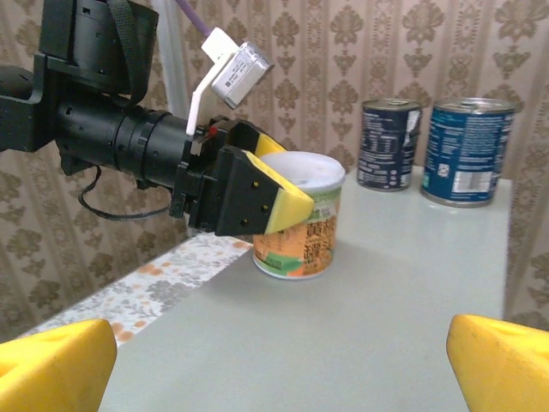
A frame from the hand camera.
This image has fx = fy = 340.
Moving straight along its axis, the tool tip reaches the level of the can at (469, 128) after 0.283 m.
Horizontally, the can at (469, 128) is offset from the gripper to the right.
